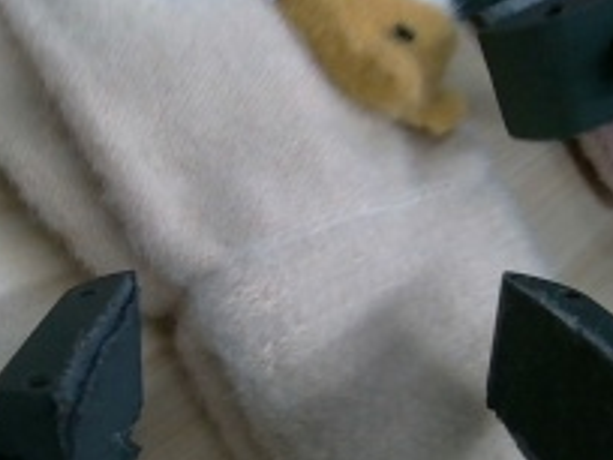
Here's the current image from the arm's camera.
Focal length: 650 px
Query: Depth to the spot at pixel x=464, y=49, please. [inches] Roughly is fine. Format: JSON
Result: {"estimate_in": 9}
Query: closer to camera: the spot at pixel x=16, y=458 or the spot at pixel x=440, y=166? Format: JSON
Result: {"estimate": "spot at pixel x=16, y=458"}
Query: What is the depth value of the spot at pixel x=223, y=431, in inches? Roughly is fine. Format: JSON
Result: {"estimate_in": 5}
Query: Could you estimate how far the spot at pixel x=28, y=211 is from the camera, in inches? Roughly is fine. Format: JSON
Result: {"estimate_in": 5}
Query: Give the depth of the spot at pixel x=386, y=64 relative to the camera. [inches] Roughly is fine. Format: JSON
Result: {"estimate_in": 5}
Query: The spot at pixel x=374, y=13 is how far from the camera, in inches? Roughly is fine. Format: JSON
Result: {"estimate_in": 5}
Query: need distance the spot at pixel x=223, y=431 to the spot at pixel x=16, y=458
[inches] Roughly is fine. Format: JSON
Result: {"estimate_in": 2}
